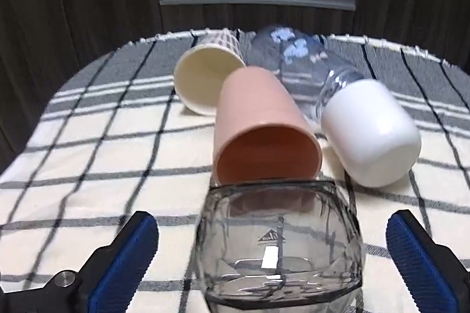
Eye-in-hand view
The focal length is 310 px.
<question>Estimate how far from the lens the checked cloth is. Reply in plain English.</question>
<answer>The camera is 0.272 m from the checked cloth.</answer>
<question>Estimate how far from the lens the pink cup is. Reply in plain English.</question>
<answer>The camera is 0.209 m from the pink cup.</answer>
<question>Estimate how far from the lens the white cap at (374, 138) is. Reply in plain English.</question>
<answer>The camera is 0.211 m from the white cap at (374, 138).</answer>
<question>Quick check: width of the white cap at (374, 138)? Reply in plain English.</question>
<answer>I'd put it at 0.062 m.</answer>
